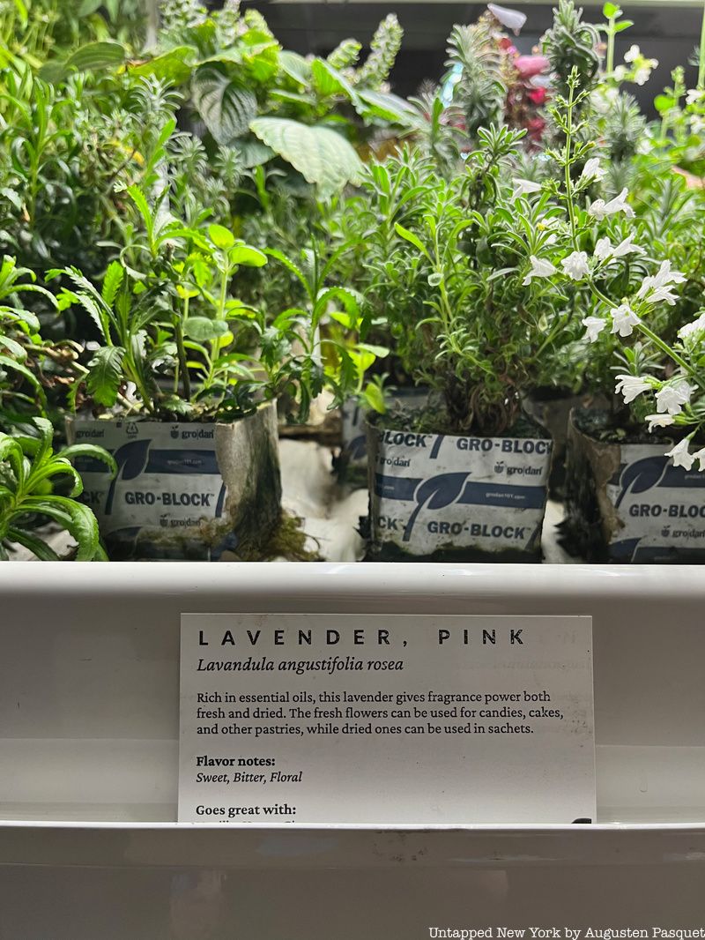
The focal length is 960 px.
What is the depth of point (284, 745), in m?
0.364
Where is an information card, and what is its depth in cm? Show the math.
Location: (384, 718)
Edges: (181, 718), (590, 721)
Size in the image = sqrt((590 - 181)**2 + (721 - 718)**2) = 409 px
Actual size ~ 15.5 cm
Depth = focal length * actual size / size in the image = 960 * 15.5 / 409 = 36.4 cm
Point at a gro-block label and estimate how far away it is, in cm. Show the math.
Location: (459, 490)
Edges: (370, 487), (545, 495)
Size in the image = sqrt((545 - 370)**2 + (495 - 487)**2) = 175 px
Actual size ~ 7.9 cm
Depth = focal length * actual size / size in the image = 960 * 7.9 / 175 = 43.3 cm
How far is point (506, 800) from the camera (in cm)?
36.5
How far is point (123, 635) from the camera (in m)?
0.377
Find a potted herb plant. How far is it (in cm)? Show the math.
Location: (461, 354)
Edges: (461, 556), (479, 131)
Size in the image = sqrt((479 - 461)**2 + (556 - 131)**2) = 425 px
Actual size ~ 19.3 cm
Depth = focal length * actual size / size in the image = 960 * 19.3 / 425 = 43.6 cm
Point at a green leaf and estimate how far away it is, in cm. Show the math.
Location: (311, 152)
Edges: (253, 120), (359, 179)
Size in the image = sqrt((359 - 253)**2 + (179 - 120)**2) = 121 px
Actual size ~ 7.7 cm
Depth = focal length * actual size / size in the image = 960 * 7.7 / 121 = 61.1 cm
